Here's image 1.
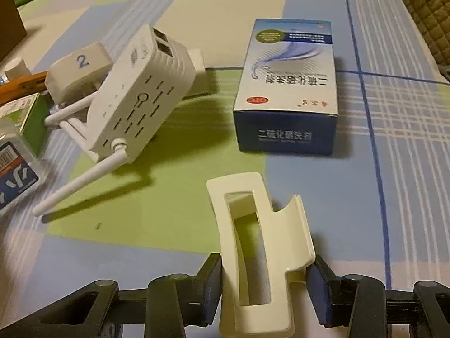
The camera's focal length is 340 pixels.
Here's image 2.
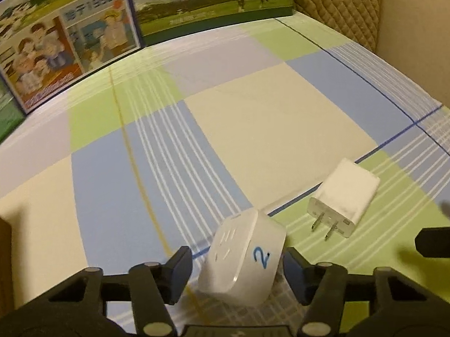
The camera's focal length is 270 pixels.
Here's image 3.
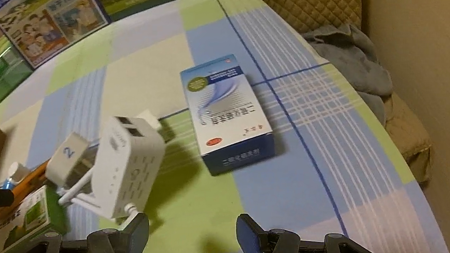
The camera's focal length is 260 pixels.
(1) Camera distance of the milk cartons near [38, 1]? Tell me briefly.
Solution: Around 41.1 centimeters.
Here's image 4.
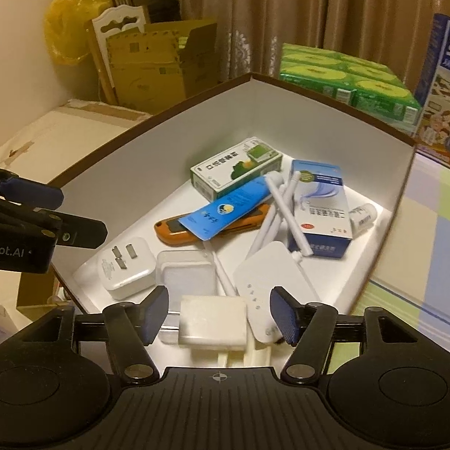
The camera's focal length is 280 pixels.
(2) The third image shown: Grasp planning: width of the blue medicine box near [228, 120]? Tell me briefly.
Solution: Probably around 6.4 centimeters.
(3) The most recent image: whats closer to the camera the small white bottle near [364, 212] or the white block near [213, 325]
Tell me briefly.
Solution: The white block is in front.
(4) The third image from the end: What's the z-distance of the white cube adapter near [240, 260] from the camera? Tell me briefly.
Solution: 14.2 centimeters from the camera.
